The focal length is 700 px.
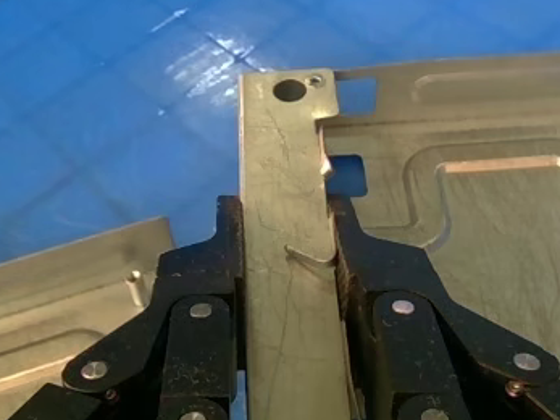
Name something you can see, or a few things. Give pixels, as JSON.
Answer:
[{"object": "embossed plate", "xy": [536, 259]}]

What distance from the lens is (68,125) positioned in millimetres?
287

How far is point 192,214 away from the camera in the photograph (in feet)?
0.847

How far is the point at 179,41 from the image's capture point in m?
0.313

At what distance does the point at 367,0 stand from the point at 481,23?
0.051 m

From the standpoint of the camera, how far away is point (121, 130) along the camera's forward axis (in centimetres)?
28.4

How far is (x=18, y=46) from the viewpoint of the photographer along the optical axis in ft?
1.043

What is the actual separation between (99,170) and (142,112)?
0.110 feet

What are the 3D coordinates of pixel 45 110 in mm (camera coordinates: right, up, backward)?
(-99, 42, -292)

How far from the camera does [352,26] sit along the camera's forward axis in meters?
0.312

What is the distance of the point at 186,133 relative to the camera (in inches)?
11.06

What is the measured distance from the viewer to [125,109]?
0.954ft

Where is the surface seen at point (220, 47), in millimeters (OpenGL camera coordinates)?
(-27, 72, -309)
